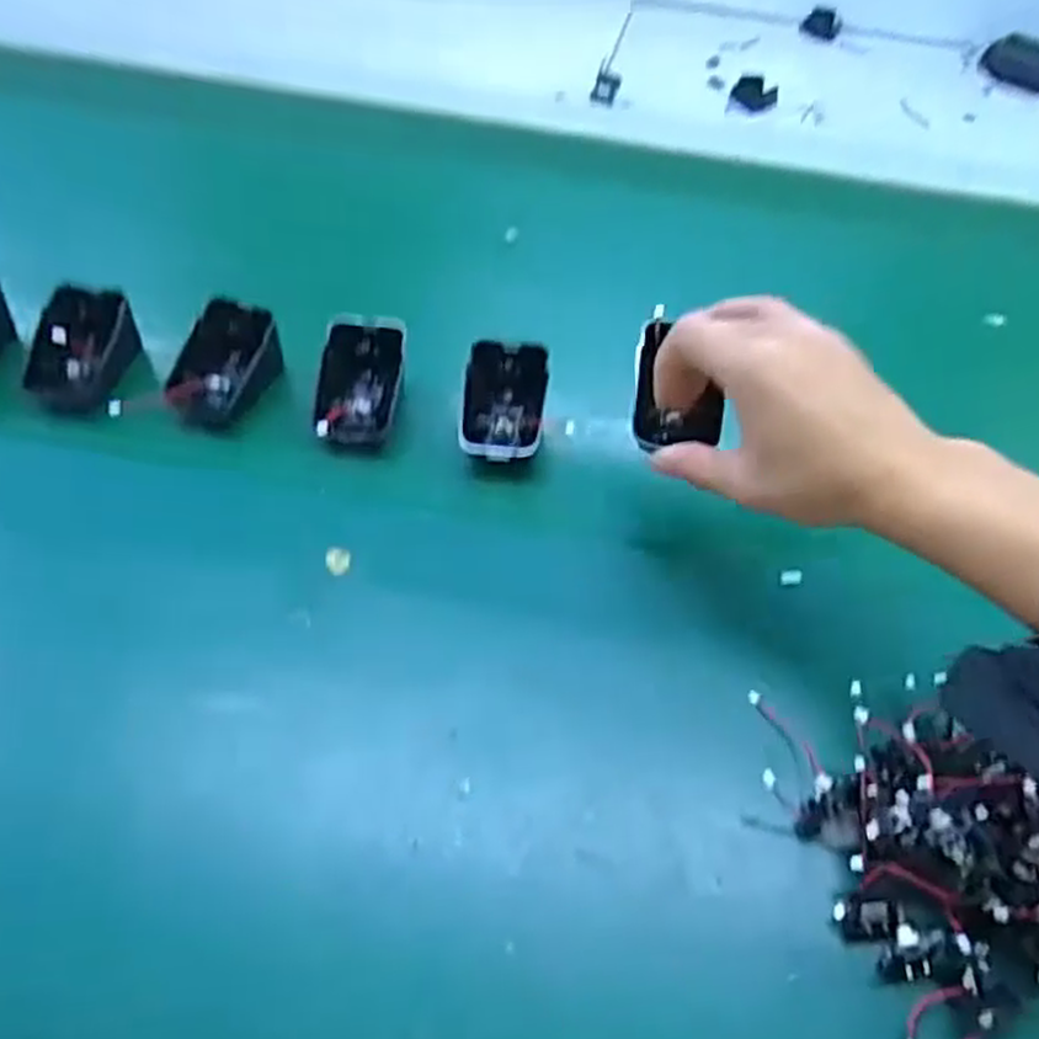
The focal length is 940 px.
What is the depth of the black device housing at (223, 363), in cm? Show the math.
Endpoints: (259, 306), (199, 425)
Physical size ≈ 7.5 cm
Size in the image = √((259 − 199)² + (425 − 306)²) = 133 px
Depth = focal length × physical size / size in the image = 940 × 7.5 / 133 = 53.0 cm
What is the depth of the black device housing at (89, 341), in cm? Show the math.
Endpoints: (77, 285), (77, 415)
Physical size ≈ 7.3 cm
Size in the image = 415 − 285 = 130 px
Depth = focal length × physical size / size in the image = 940 × 7.3 / 130 = 52.8 cm
